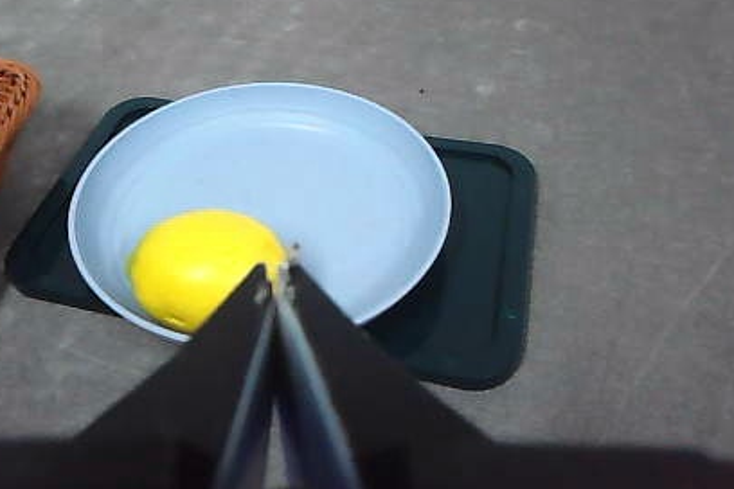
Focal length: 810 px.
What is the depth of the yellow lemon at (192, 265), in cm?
36.9
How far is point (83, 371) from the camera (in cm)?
38.5
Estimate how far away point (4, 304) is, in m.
0.418
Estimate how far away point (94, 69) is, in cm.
57.9
